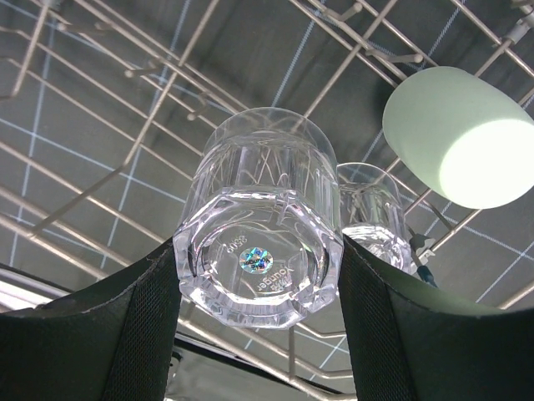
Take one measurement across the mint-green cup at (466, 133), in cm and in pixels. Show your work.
Real size ≈ 6.7 cm
Edges: (430, 188), (496, 89)
Apparent size = √((496 − 430)² + (188 − 89)²) = 119 px
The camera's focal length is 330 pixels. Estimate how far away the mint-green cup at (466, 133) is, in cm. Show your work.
Distance from the camera = focal length × real size ÷ apparent size = 330 × 6.7 ÷ 119 = 18.6 cm
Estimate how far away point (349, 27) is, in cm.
25.5
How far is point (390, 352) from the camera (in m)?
0.08
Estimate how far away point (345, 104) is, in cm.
30.6
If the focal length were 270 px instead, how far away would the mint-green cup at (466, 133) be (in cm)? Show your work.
Distance from the camera = focal length × real size ÷ apparent size = 270 × 6.7 ÷ 119 = 15.2 cm
